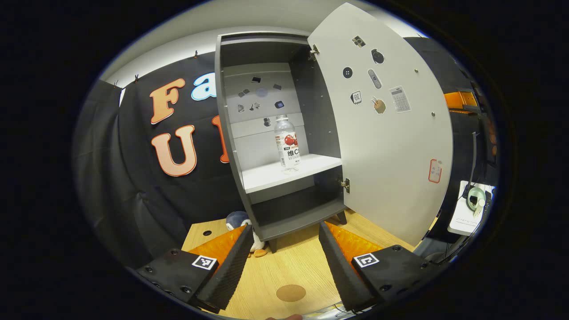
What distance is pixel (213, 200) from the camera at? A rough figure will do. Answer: ~0.78 m.
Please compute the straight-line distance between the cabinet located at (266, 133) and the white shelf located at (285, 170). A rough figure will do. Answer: ~0.29 m.
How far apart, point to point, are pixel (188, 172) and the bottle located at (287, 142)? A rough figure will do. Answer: ~0.67 m.
